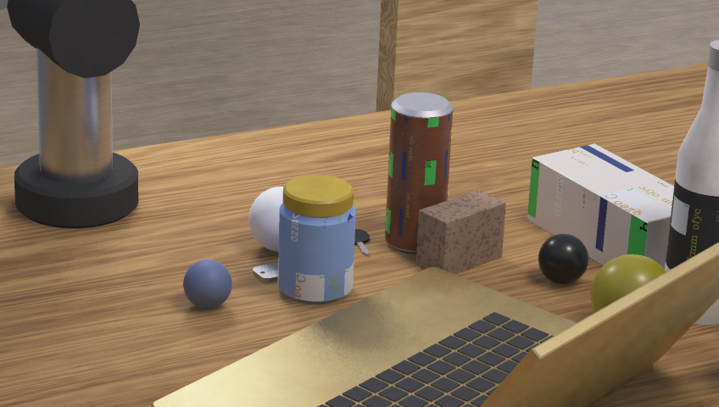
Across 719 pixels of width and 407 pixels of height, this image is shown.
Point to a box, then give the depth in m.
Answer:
(460, 232), 1.633 m

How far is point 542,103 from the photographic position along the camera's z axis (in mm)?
2035

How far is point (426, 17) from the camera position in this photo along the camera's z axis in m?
2.774

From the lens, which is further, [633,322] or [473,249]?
[473,249]

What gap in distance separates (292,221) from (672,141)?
54.7cm

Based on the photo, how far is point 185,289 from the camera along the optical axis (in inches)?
61.39

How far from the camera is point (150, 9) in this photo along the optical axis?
480.8 centimetres

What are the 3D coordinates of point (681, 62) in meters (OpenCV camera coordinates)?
(0.769, -0.337, 4.600)

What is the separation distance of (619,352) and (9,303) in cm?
52.1

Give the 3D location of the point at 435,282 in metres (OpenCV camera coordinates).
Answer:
(0.063, 0.066, 1.604)

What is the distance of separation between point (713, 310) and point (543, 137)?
1.357 ft

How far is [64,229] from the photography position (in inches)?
66.95

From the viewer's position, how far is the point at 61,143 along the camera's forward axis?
5.552ft

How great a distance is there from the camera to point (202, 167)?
1.840 m

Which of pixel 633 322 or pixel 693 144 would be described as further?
pixel 693 144

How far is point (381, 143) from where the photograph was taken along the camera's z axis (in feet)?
6.277

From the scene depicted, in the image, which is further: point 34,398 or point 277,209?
point 277,209

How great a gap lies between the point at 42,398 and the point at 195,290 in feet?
0.580
